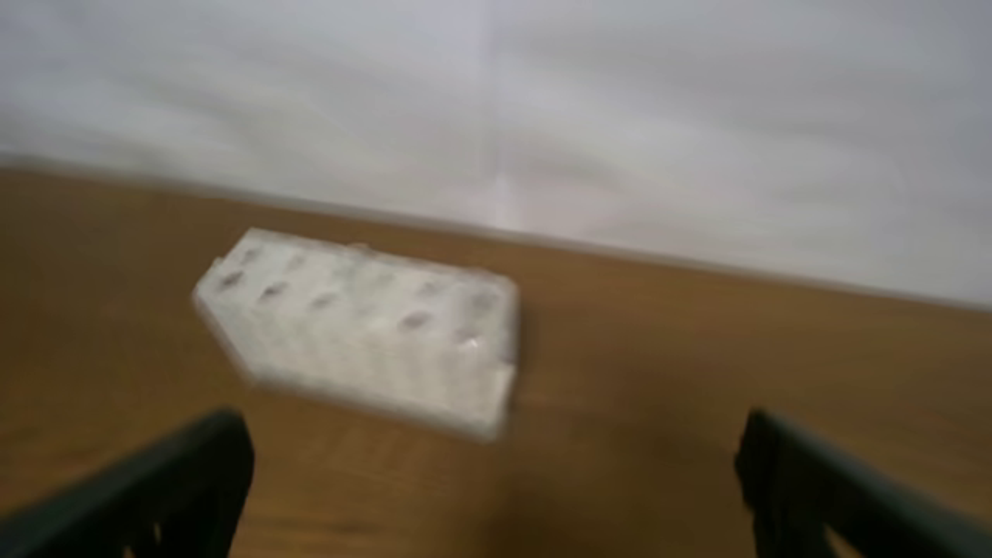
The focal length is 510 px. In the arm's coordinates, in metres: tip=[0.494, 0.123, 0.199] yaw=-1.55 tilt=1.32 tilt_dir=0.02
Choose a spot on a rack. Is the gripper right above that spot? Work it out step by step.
Rack: at (365, 335)
Going straight down, the gripper lands: below the image
Gap right in the image ~ -0.076 m
Gap up in the image ~ 0.132 m
Image right, in the arm's axes = (cos(yaw), sin(yaw)) = (cos(-1.55), sin(-1.55)) = (0.021, -1.000)
Image up, in the arm's axes = (-sin(yaw), cos(yaw)) = (1.000, 0.021)
Move = gap right * image right + gap up * image up = -0.076 * (0.021, -1.000) + 0.132 * (1.000, 0.021) = (0.130, 0.079) m
Target = tip + move = (0.494, 0.123) + (0.130, 0.079) = (0.624, 0.202) m
Length of the move = sqrt(0.130**2 + 0.079**2) = 0.152 m
Lined up (within 0.02 m)? 0.152 >= 0.02, so no
